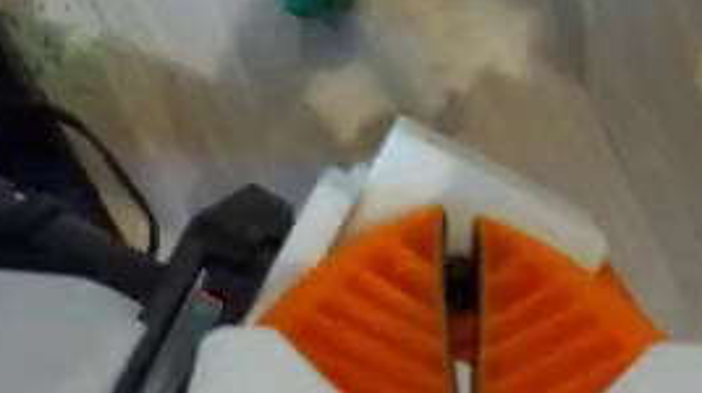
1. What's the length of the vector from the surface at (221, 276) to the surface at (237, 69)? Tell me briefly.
About 202 millimeters, straight-line.
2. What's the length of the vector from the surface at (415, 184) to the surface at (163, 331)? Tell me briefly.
About 60 millimeters, straight-line.
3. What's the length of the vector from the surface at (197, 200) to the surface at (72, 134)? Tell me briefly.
About 57 millimeters, straight-line.
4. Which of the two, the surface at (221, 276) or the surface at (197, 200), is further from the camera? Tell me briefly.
Looks like the surface at (197, 200).
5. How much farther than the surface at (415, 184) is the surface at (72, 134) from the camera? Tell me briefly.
About 193 millimeters further away.
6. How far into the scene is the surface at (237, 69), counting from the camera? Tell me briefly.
380 millimeters.
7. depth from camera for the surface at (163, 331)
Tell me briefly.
Roughly 192 millimeters from the viewpoint.
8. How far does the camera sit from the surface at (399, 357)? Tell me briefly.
Estimated at 141 millimeters.
